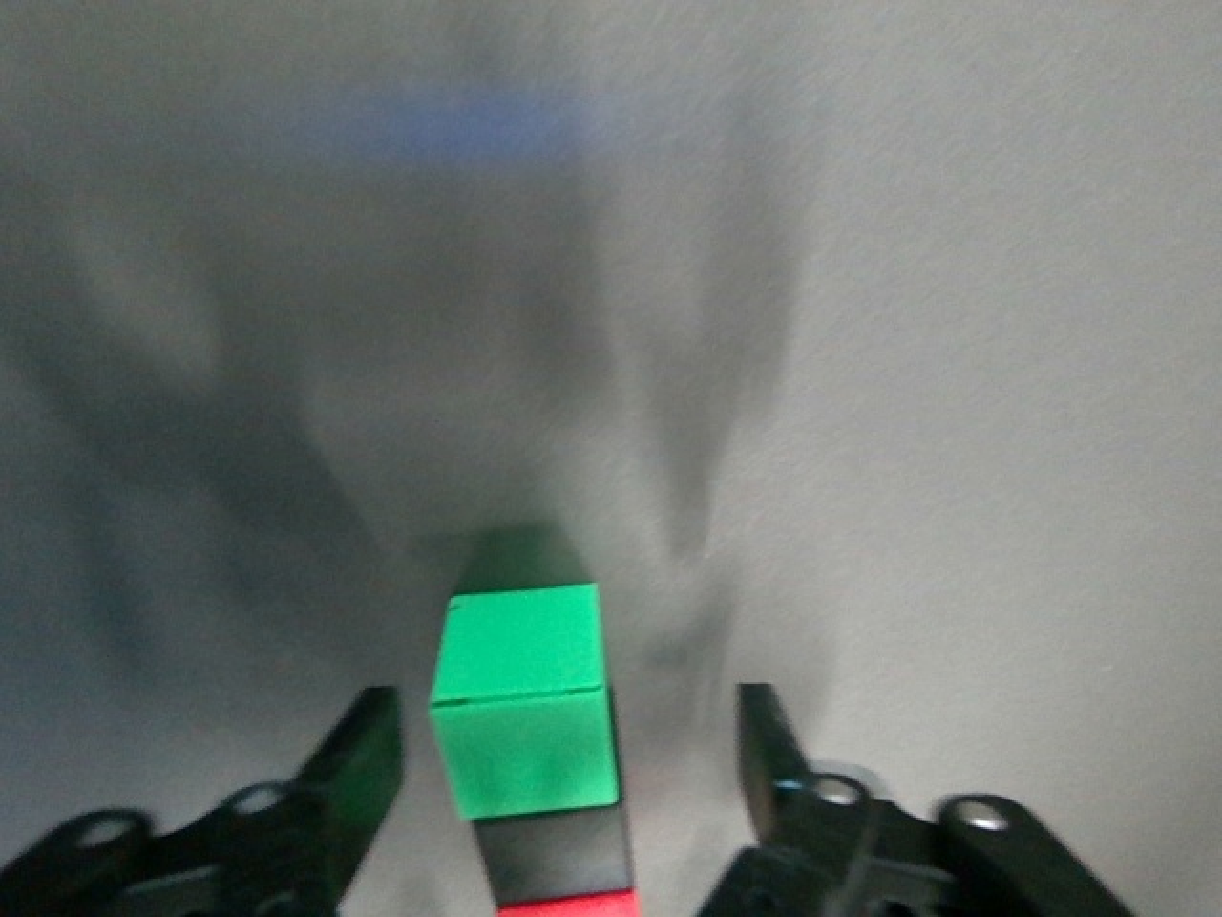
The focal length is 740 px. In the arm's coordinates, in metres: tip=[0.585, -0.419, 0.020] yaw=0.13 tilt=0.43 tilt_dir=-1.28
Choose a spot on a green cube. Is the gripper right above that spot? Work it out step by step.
Green cube: at (520, 711)
Spot straight below the gripper: (570, 746)
Gap right in the image ≈ -0.008 m
Gap up in the image ≈ 0.026 m
Image right, in the arm's axes = (cos(yaw), sin(yaw)) = (cos(0.13), sin(0.13)) = (0.992, 0.130)
Image up, in the arm's axes = (-sin(yaw), cos(yaw)) = (-0.130, 0.992)
Move = gap right · image right + gap up · image up = -0.008 · (0.992, 0.130) + 0.026 · (-0.130, 0.992) = (-0.011, 0.025) m
Goal = tip + move = (0.585, -0.419) + (-0.011, 0.025) = (0.574, -0.394) m
Length of the move = √((-0.011)² + 0.025²) = 0.027 m
Lined up (within 0.02 m)? 0.027 ≥ 0.02, so no
